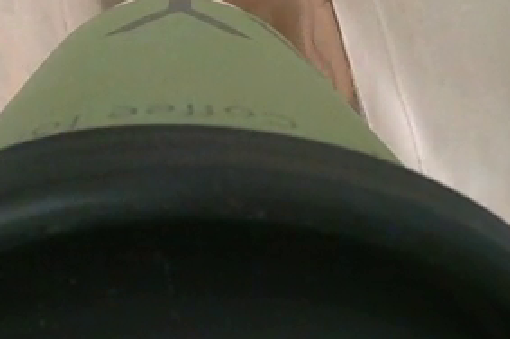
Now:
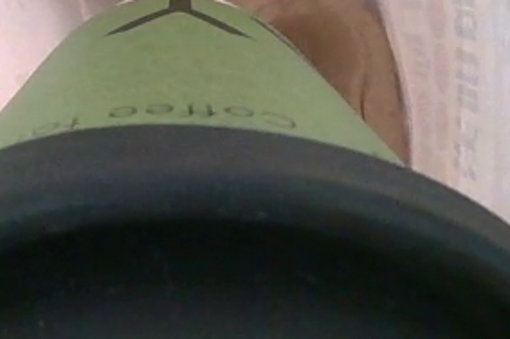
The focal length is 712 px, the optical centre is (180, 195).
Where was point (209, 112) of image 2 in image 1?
moved
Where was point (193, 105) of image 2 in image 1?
moved
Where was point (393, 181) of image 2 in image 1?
on the gripper
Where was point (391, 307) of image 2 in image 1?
on the gripper
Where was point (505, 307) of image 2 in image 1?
on the gripper
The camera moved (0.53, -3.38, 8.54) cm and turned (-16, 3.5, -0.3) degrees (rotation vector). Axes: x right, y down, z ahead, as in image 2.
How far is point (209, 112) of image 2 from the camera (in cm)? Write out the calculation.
Match in image 1: it moved, so can't triangulate
Estimated depth ≈ 6.9 cm
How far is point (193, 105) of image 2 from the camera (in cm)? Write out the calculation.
Match in image 1: it moved, so can't triangulate
Estimated depth ≈ 7.1 cm
